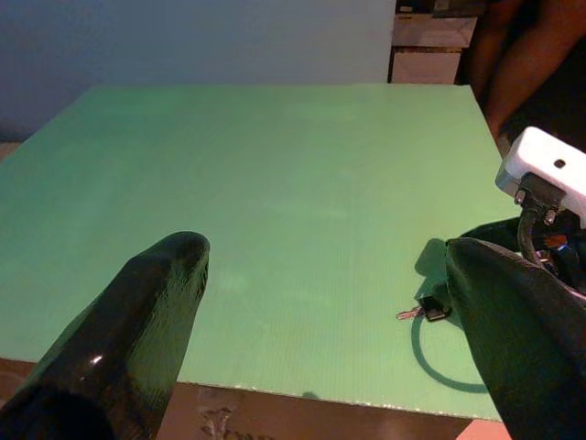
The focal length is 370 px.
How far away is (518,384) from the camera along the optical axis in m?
0.07

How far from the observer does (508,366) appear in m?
0.07

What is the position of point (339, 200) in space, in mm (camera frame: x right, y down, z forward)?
(43, -25, 380)

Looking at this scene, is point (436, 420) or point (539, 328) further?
point (436, 420)

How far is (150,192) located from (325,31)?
1.071 feet

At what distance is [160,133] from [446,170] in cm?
35.7

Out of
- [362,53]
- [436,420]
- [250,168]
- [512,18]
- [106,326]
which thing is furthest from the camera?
[512,18]

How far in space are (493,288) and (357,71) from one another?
0.53m

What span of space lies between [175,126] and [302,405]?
1.270 ft

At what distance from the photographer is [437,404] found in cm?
24.4

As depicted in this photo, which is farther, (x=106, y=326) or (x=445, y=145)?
(x=445, y=145)

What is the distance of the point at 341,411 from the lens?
256 mm

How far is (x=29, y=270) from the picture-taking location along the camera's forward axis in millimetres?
323

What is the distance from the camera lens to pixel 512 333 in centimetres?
7.1

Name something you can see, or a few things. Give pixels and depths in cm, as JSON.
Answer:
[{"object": "small key", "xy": [419, 311], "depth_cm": 29.0}]

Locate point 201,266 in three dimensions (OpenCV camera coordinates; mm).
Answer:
(-24, 11, 94)

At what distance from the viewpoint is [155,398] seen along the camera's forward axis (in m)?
0.07

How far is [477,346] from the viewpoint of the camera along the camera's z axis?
0.08m
